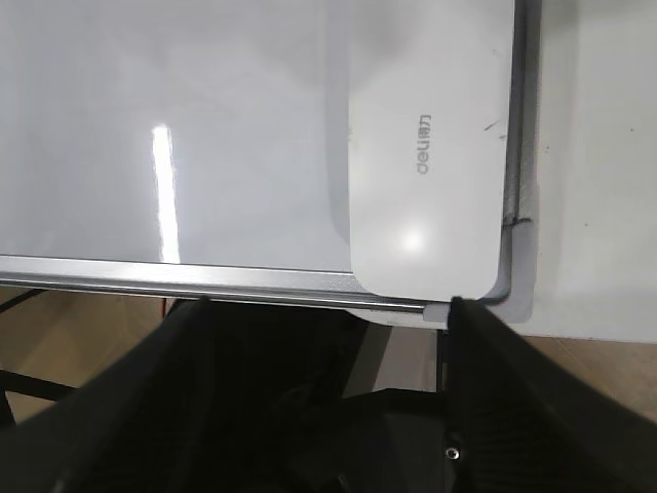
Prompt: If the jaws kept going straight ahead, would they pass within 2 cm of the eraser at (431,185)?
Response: no

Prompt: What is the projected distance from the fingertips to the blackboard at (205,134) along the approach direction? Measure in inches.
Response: 6.0

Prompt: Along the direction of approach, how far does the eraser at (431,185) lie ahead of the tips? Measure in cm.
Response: 8.6

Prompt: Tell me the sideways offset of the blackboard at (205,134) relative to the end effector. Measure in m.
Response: left: 0.057

